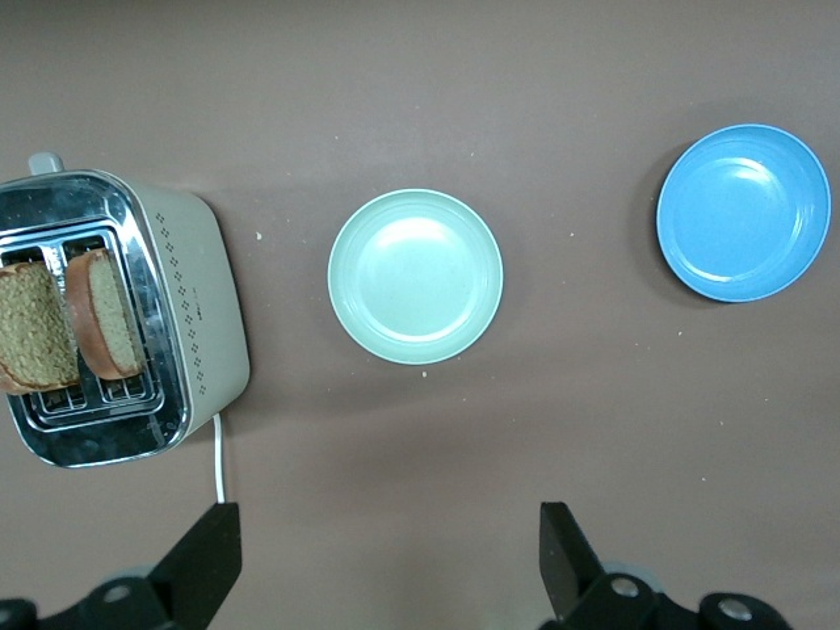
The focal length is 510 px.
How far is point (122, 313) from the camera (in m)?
0.414
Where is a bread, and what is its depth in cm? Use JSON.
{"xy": [101, 315], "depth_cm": 39.1}
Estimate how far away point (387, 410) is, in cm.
62.7
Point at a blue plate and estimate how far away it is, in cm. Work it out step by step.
Location: (743, 214)
Endpoints: (678, 278), (809, 147)
Span in pixels = √((809 - 678)² + (278 - 147)²) = 185 px
Physical span ≈ 20.5 cm
Depth = focal length · physical span / span in pixels = 510 · 20.5 / 185 = 56.5 cm
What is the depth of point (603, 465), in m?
0.640
